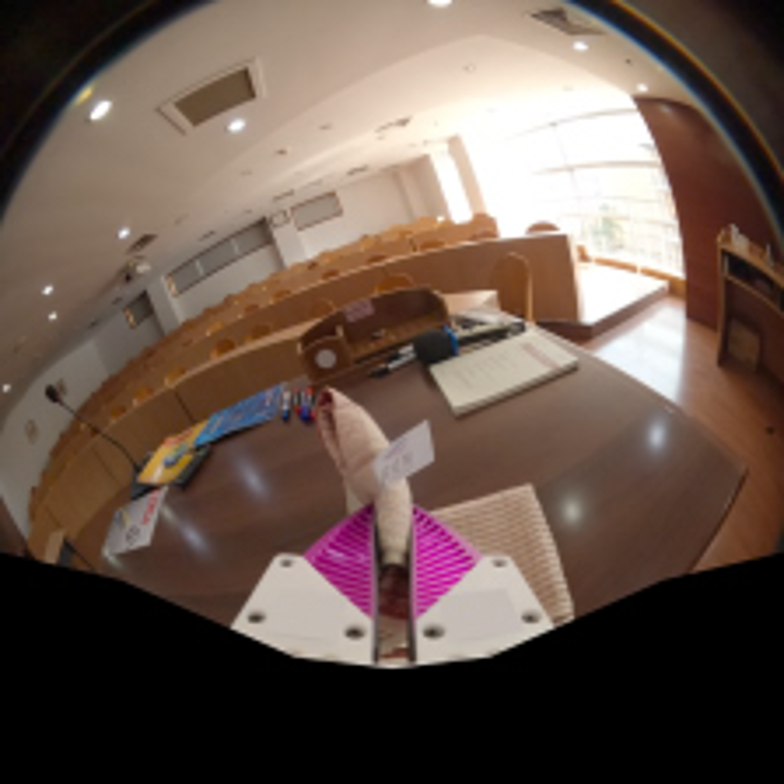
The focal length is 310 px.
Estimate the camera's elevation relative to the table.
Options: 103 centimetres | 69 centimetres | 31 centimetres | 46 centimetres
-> 31 centimetres
